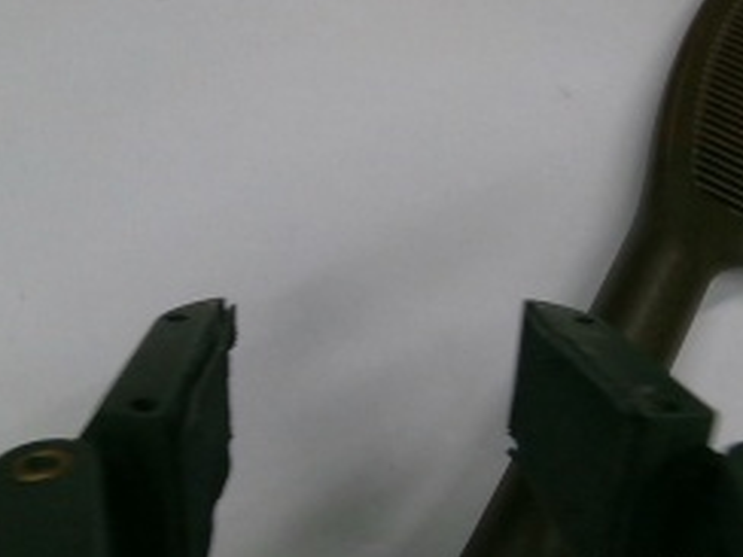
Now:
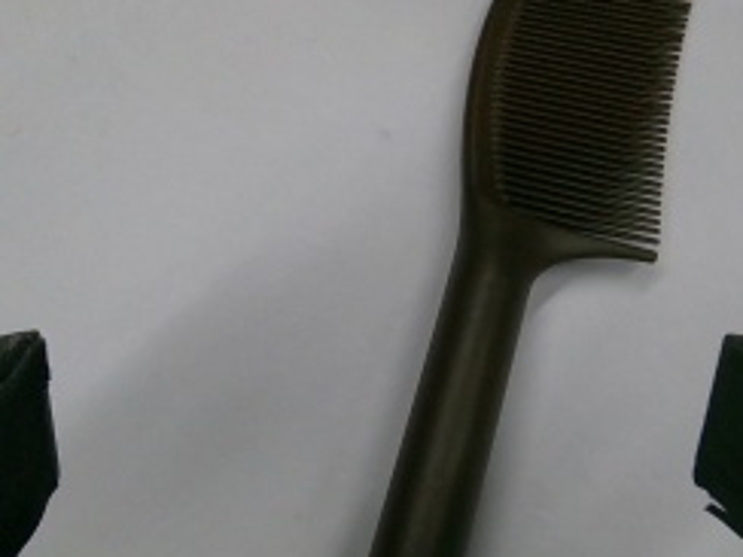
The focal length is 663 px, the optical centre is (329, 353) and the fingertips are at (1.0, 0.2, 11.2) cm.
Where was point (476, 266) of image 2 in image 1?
[657, 242]
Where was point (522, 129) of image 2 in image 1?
[729, 119]
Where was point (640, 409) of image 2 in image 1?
out of view
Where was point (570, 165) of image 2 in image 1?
out of view
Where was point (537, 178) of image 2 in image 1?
[737, 173]
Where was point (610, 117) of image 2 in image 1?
out of view
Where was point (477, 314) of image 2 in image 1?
[654, 288]
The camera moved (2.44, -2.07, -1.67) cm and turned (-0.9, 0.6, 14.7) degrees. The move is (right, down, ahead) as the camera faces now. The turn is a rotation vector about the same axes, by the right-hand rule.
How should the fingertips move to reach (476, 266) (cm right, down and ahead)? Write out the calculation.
Same point in image 1: (657, 242)
Lens distortion: small
Corrected for the turn = (657, 242) rotated by (0.9, -0.6, -14.7) degrees = (610, 153)
Disparity in x = 610 - 476 = 134 px
Pixels from centre = 610 - 329 = 281 px
Depth = (focal length * move right - pixels from centre * move ahead) / disparity = (663 * 2.44 - 281 * (-1.67)) / 134 = (1617.72 - (-469.27)) / 134 = 2086.99 / 134 = 15.6 cm
Right of the camera = (x - centre x) * depth / focal length = (476 - 329) * 15.6 / 663 = 3.5 cm
Down from the camera = (y - centre y) * depth / focal length = (266 - 353) * 15.6 / 663 = -2.0 cm
From the fingertips = (right, down, depth) - fingertips = (3.5, -2.0, 15.6) - (1.0, 0.2, 11.2) = (2.5, -2.2, 4.4) cm
Is that point where the fingertips would close? no
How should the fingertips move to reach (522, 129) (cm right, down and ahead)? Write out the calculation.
Same point in image 1: (729, 119)
Lens distortion: small
Corrected for the turn = (729, 119) rotated by (0.9, -0.6, -14.7) degrees = (649, 15)
Disparity in x = 649 - 522 = 127 px
Pixels from centre = 649 - 329 = 320 px
Depth = (focal length * move right - pixels from centre * move ahead) / disparity = (663 * 2.44 - 320 * (-1.67)) / 127 = (1617.72 - (-534.4)) / 127 = 2152.12 / 127 = 16.9 cm
Right of the camera = (x - centre x) * depth / focal length = (522 - 329) * 16.9 / 663 = 4.9 cm
Down from the camera = (y - centre y) * depth / focal length = (129 - 353) * 16.9 / 663 = -5.7 cm
From the fingertips = (right, down, depth) - fingertips = (4.9, -5.7, 16.9) - (1.0, 0.2, 11.2) = (3.9, -5.9, 5.7) cm
Is that point where the fingertips would close? no
